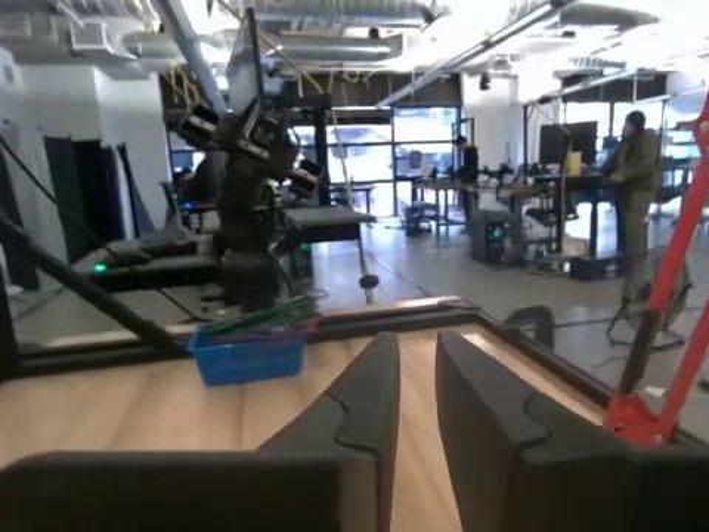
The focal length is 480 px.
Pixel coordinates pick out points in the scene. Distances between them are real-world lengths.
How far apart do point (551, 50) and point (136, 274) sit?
5.51 metres

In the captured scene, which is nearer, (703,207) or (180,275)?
(703,207)

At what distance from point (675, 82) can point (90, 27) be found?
615.6 cm

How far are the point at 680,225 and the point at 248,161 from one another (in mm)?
469

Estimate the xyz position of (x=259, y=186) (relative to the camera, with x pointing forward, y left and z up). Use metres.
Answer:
(0.643, 0.125, 0.105)

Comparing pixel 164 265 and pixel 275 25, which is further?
pixel 275 25

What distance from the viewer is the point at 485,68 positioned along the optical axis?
5.49m

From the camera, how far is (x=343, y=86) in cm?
566.5

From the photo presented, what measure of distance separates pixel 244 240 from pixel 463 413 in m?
0.66

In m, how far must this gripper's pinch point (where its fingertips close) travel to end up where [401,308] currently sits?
0.78

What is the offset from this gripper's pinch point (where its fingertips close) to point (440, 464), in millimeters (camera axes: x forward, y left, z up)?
(328, -65, -164)

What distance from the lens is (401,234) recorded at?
6.14 meters

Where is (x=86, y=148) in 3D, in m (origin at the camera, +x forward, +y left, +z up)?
(5.538, 3.030, 1.331)

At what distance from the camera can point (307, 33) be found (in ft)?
17.37

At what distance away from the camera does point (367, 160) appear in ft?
18.81

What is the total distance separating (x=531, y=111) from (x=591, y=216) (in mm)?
1598

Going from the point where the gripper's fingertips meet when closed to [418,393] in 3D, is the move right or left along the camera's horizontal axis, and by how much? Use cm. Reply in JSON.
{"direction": "right", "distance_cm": 6.4}

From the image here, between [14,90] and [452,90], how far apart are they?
4776mm

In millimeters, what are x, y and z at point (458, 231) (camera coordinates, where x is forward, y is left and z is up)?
(6233, -1374, 453)

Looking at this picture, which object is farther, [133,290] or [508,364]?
[133,290]

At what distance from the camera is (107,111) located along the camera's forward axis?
5.51m

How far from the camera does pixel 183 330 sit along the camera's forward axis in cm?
86.6

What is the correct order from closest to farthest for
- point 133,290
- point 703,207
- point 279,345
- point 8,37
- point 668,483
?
1. point 668,483
2. point 703,207
3. point 279,345
4. point 133,290
5. point 8,37

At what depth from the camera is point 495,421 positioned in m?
0.07

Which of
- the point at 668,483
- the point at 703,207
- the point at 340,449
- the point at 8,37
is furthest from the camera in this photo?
the point at 8,37

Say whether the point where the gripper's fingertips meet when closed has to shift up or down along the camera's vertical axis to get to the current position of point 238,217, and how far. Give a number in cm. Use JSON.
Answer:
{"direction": "up", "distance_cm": 8.7}

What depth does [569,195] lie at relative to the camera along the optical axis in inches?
183.21
